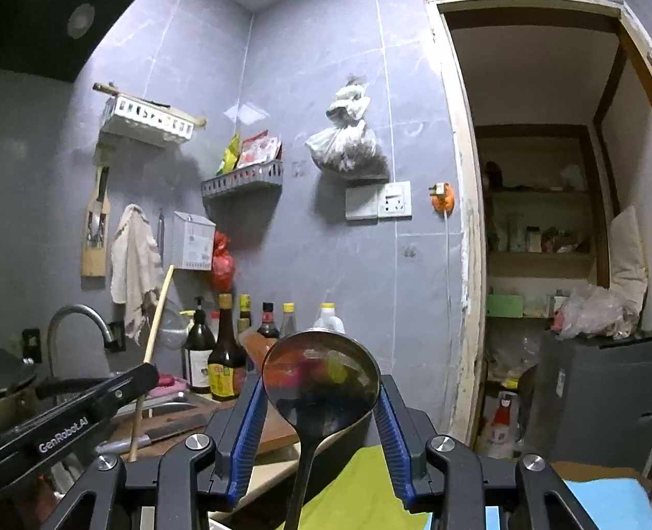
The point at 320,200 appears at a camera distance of 85.9 centimetres.
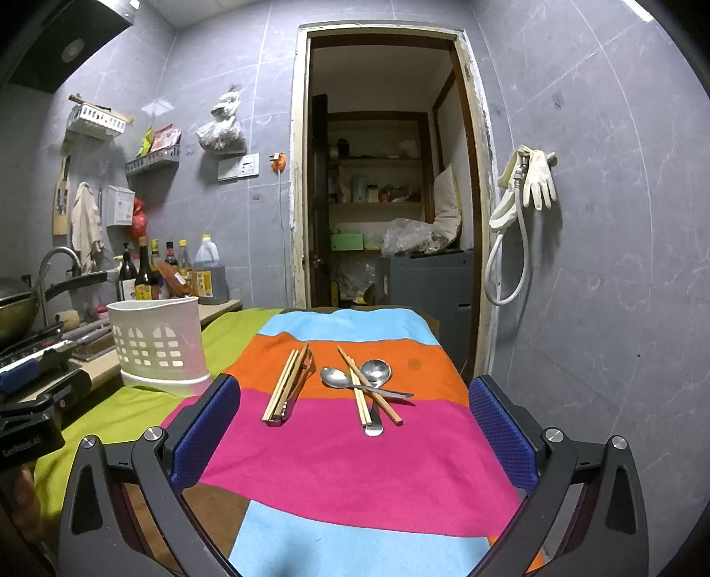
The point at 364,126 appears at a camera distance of 203.7 centimetres.
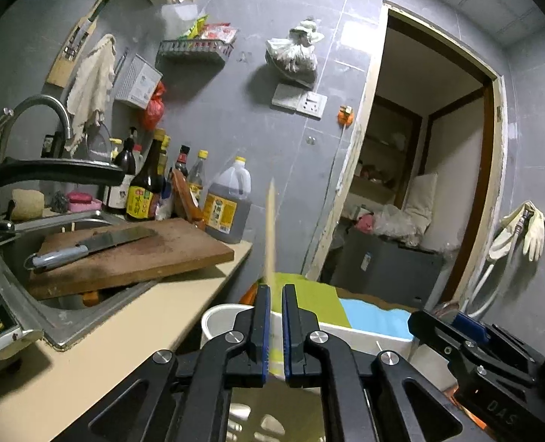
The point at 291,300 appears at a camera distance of 10.2 centimetres.
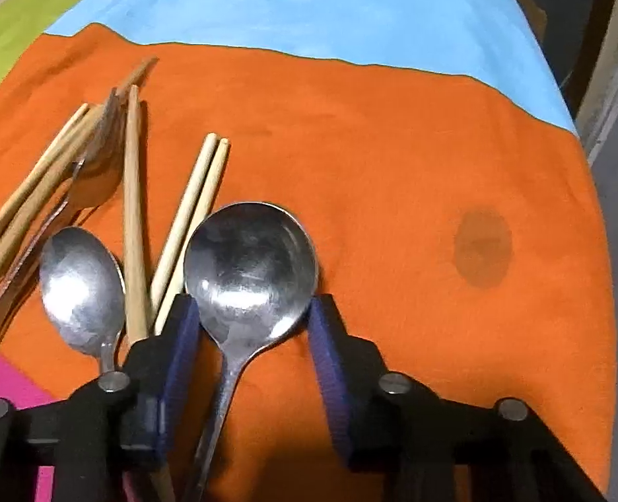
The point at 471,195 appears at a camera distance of 14.4 centimetres.
